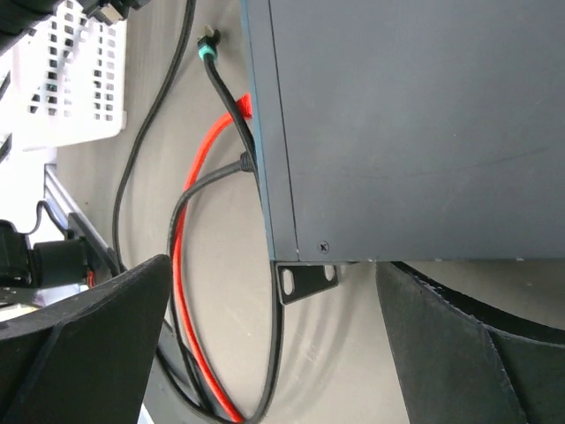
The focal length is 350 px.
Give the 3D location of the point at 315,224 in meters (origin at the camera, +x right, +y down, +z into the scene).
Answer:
(0.014, 0.004, 0.144)

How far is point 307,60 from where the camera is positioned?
0.140 m

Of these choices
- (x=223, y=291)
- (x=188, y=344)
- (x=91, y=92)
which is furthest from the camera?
(x=91, y=92)

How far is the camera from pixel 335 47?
0.131 m

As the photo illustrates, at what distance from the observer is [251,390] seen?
254 millimetres

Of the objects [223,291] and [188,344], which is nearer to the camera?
[223,291]

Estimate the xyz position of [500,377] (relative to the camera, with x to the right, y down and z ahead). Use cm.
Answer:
(4.2, 3.2, 6.6)

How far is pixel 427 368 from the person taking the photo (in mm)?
98

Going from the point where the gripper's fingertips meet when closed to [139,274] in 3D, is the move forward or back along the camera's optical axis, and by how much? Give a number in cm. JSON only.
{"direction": "back", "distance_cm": 3.3}

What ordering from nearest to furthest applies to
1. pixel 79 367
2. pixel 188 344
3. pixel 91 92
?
pixel 79 367 < pixel 188 344 < pixel 91 92

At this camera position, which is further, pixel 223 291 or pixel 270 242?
pixel 223 291

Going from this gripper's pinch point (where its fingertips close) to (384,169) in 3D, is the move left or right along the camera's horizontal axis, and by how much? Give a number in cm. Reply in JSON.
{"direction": "right", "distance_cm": 3.9}

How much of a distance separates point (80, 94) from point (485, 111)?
1.191 ft

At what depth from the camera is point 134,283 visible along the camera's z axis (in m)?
0.110

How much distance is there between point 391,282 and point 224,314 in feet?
0.571

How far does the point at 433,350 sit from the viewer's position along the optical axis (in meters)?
0.094

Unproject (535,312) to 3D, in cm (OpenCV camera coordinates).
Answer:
(9.4, 3.6, 12.7)

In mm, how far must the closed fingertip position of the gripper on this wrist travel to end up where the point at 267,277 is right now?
89

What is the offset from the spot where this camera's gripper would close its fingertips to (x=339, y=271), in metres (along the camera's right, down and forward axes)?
(0.035, 0.011, 0.041)

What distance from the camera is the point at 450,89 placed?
0.103 m

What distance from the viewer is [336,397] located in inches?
7.77

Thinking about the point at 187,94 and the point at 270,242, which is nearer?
the point at 270,242

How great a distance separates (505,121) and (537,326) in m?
0.054

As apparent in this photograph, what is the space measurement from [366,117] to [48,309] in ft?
0.375

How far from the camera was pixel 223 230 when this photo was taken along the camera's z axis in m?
0.263

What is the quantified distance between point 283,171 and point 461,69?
7.8 cm
